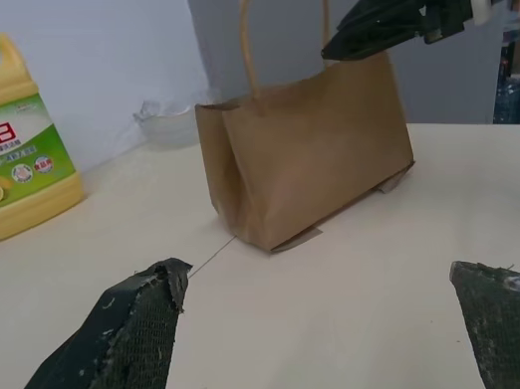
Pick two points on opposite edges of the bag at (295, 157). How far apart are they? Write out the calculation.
Actual size ≈ 17.8 cm
Opposite edges: (261, 247), (331, 66)
Size in the image = √((331 - 261)² + (247 - 66)²) = 194 px
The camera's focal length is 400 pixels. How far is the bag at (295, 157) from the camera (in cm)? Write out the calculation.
Distance = focal length · actual size / size in the image = 400 · 17.8 / 194 = 36.7 cm
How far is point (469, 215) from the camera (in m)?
0.35
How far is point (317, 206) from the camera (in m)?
0.36
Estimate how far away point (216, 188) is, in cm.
35.2
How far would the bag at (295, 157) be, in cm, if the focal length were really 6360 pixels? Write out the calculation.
Distance = focal length · actual size / size in the image = 6360 · 17.8 / 194 = 583.5 cm
